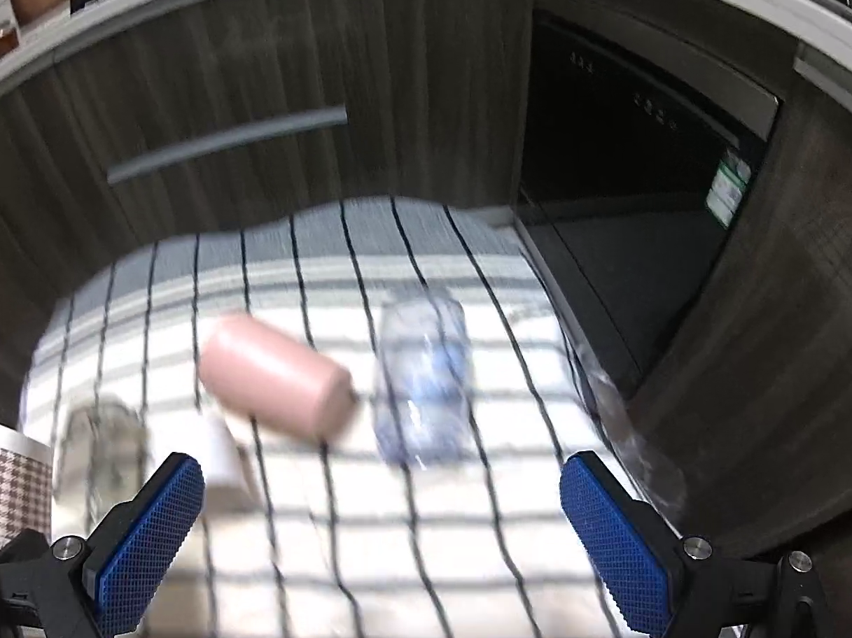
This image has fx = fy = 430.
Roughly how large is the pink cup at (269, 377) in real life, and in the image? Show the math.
Real size ≈ 12.6 cm
Edge pixels: (205, 344), (348, 417)
Apparent size = √((348 − 205)² + (417 − 344)²) = 161 px
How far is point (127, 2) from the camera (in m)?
0.527
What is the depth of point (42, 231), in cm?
89.0
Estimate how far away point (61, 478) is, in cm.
31.6
